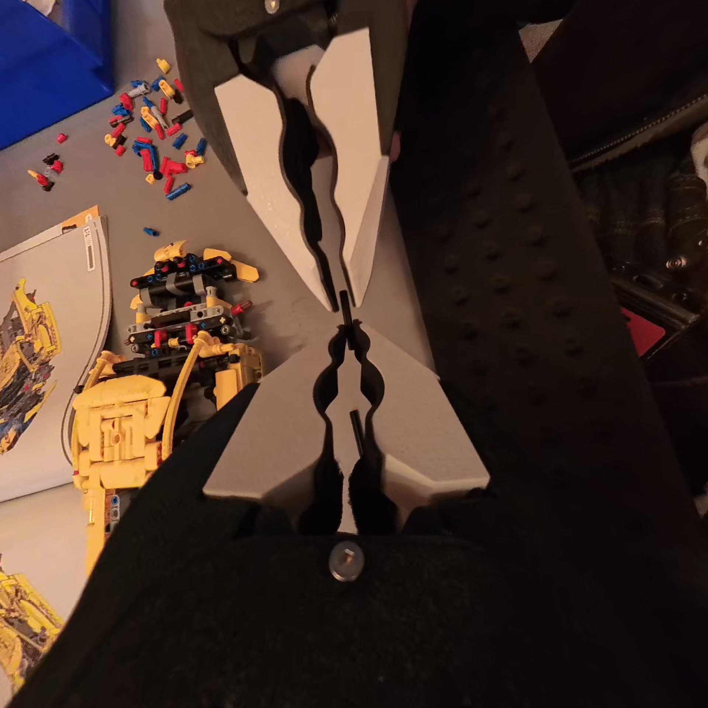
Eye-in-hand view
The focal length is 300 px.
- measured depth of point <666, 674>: 5.2 inches
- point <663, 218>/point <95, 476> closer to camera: point <95, 476>
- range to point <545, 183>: 6.7 inches
